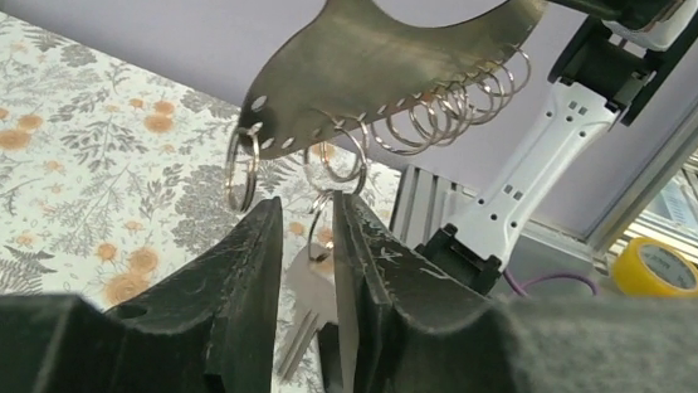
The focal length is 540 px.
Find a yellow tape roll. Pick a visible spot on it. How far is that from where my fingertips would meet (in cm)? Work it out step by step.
Where the fingertips would meet: at (306, 205), depth ~ 14.9 cm
Yellow tape roll: at (655, 266), depth ~ 72.2 cm
Forward = object depth - fingertip depth = 72.2 - 14.9 = 57.3 cm
Right of the fingertips ~ 46.2 cm
Down from the fingertips ~ 15.5 cm
Distance = sqrt(forward**2 + right**2 + down**2) = sqrt(57.3**2 + 46.2**2 + 15.5**2) = 75.2 cm
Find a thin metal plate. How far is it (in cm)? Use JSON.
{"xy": [370, 44], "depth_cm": 13.5}
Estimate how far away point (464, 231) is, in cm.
48.9
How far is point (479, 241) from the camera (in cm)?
48.2
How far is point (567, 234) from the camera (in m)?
0.800
